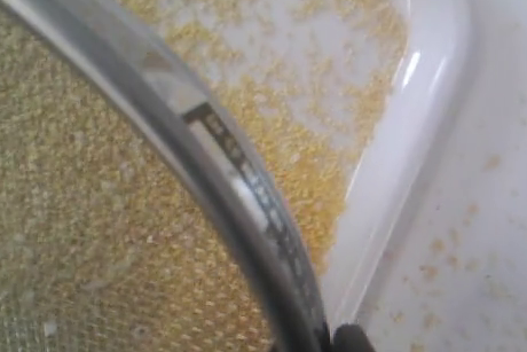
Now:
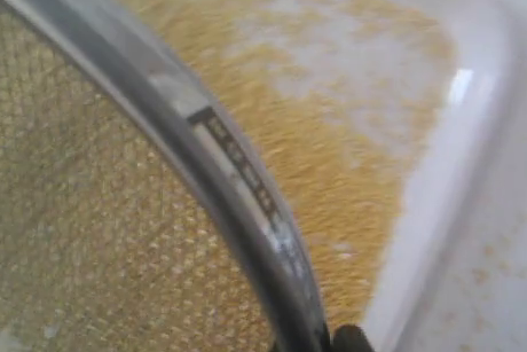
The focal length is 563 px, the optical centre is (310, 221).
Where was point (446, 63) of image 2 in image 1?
[395, 45]
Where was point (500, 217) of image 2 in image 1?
[453, 208]
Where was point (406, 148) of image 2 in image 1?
[353, 138]
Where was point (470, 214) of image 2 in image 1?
[422, 206]
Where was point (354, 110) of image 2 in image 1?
[296, 98]
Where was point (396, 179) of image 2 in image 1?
[344, 172]
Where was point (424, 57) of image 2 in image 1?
[371, 39]
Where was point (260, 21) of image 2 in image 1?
out of view
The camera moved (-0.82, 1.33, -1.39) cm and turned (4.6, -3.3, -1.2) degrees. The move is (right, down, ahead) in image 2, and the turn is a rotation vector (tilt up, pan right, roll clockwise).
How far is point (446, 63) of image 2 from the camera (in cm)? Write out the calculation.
Match in image 1: (395, 45)
Lens distortion: small
Without the rotation = (395, 45) rotated by (-4.6, 3.3, 1.2) degrees = (429, 94)
Parallax in y = 94 − 63 = 31 px
Pixels from centre = 94 − 221 = -127 px
Depth = (focal length × move down − pixels from centre × move ahead) ÷ parallax = (563 × 1.33 − (-127) × (-1.39)) ÷ 31 = (748.79 − 176.53) ÷ 31 = 572.26 ÷ 31 = 18.5 cm
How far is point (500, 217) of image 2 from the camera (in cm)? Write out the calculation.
Match in image 1: (453, 208)
Lens distortion: small
Without the rotation = (453, 208) rotated by (-4.6, 3.3, 1.2) degrees = (488, 257)
Parallax in y = 257 − 217 = 40 px
Pixels from centre = 257 − 221 = 36 px
Depth = (focal length × move down − pixels from centre × move ahead) ÷ parallax = (563 × 1.33 − 36 × (-1.39)) ÷ 40 = (748.79 − (-50.04)) ÷ 40 = 798.83 ÷ 40 = 20.0 cm
